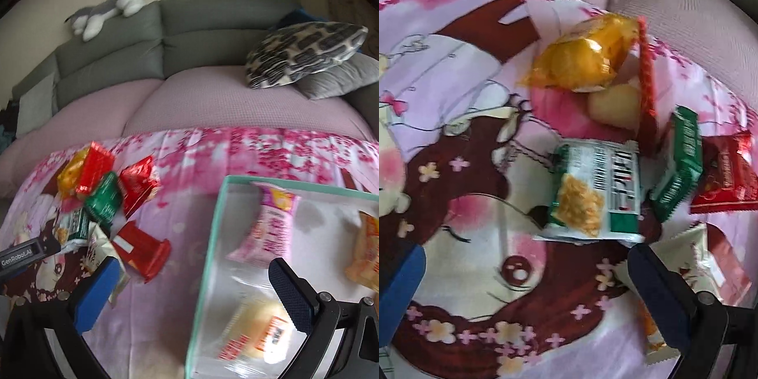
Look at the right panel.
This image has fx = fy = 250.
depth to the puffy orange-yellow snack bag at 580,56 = 6.0 inches
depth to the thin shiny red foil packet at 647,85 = 6.3 inches
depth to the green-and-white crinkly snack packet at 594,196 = 5.8 inches
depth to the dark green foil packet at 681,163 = 5.9 inches
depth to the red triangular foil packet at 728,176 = 6.7 inches
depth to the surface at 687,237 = 5.6 inches
